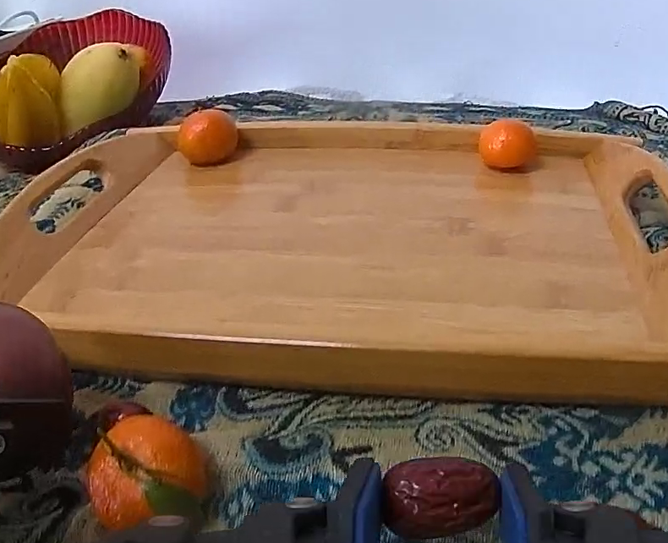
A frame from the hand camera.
Could you tell me how far apart the spot at <29, 36> and the spot at <250, 492> really are?
A. 0.63 meters
B. 1.23 meters
=> A
Could you tell me how far apart the spot at <409, 218> and the spot at <309, 295> really are?
A. 0.09 meters
B. 0.16 meters
=> A
Could you tell me how far apart the spot at <24, 218> and the spot at <103, 375> really are?
A. 0.06 meters
B. 0.13 meters
C. 0.26 meters
D. 0.53 meters
=> B
How far is the spot at <24, 218> from me, looking through this camera?
A. 0.08 meters
B. 0.65 meters
C. 0.33 meters
D. 0.16 meters
=> C
If you measured from the camera, would the spot at <29, 36> or the spot at <409, 218> be closer?
A. the spot at <29, 36>
B. the spot at <409, 218>
=> B
